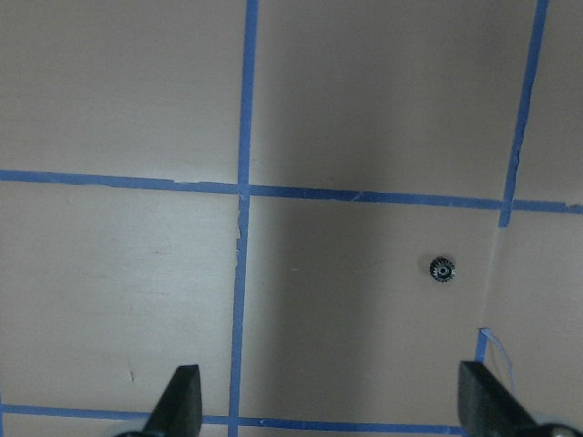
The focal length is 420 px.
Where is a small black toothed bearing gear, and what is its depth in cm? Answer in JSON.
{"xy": [442, 269], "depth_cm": 40.1}
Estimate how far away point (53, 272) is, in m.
0.399
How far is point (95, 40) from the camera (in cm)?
35.8
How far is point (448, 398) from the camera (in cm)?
43.2
